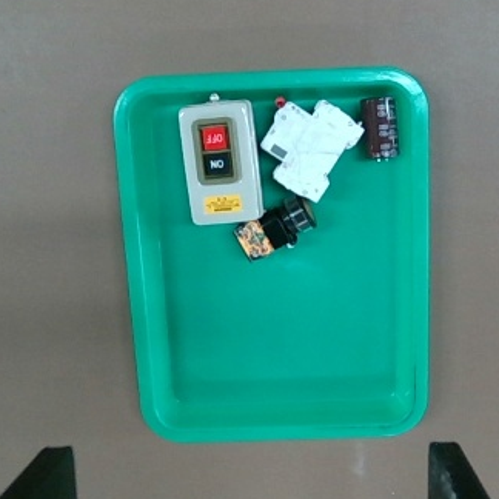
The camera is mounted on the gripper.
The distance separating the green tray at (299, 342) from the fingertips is 40.2 centimeters.
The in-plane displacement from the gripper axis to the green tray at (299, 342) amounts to 1.6 centimeters to the right and 7.9 centimeters down.
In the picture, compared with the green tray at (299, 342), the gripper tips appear lower.
